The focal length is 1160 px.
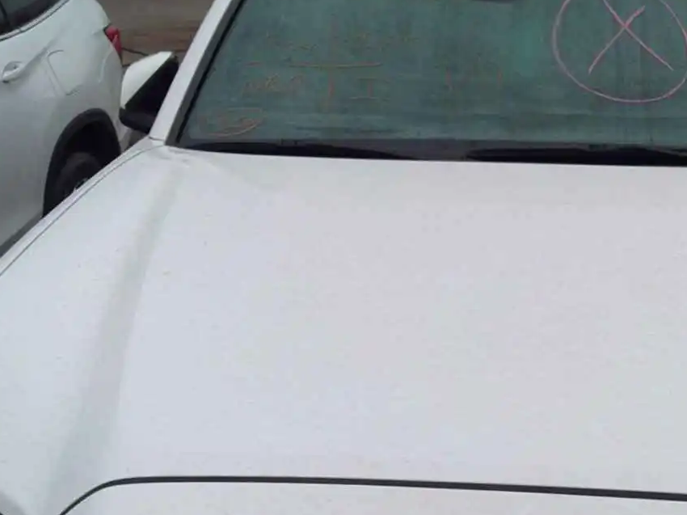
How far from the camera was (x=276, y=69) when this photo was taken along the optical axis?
283 cm

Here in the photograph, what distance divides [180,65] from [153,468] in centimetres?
174

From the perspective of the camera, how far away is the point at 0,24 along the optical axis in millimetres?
4538

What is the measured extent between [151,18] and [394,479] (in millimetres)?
16512

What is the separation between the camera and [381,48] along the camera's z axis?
2817mm

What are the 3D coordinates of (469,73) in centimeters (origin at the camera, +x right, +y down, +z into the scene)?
(30, -44, 273)

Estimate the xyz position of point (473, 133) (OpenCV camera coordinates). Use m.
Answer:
(0.29, -0.28, 2.59)

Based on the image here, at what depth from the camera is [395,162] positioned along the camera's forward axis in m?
2.51

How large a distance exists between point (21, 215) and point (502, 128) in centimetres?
235

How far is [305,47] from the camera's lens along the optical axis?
2866 mm

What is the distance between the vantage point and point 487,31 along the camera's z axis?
2810mm

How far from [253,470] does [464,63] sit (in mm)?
1492

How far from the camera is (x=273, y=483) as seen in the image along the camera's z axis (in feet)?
4.91

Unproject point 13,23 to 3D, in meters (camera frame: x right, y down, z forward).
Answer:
(-1.26, -0.90, 4.63)

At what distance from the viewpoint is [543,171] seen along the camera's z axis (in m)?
2.44

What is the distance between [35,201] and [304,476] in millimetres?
3199

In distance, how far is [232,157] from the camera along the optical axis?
2595 mm

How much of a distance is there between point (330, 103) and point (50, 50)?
237 centimetres
